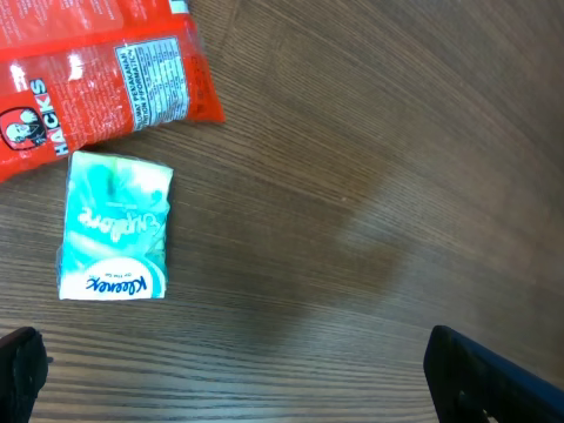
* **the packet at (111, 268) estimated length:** 7.1 centimeters
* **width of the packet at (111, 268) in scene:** 4.9 centimeters
